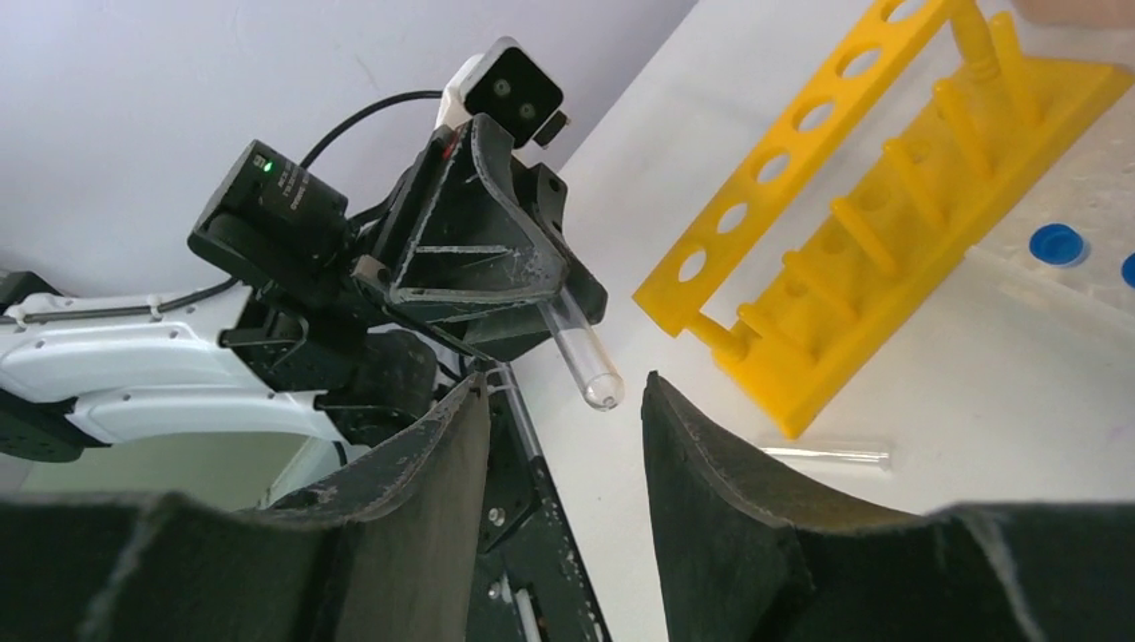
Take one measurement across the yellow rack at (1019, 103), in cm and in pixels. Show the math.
Actual size ≈ 11.5 cm
Opposite edges: (792, 102), (958, 260)
Size in the image = √((958 - 792)² + (260 - 102)²) = 229 px
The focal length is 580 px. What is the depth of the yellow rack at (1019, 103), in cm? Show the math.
Distance = focal length × actual size / size in the image = 580 × 11.5 / 229 = 29.1 cm
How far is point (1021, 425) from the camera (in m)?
0.242
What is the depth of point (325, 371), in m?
0.353
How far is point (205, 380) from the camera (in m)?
0.378
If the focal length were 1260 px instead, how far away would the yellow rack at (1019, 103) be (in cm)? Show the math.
Distance = focal length × actual size / size in the image = 1260 × 11.5 / 229 = 63.3 cm
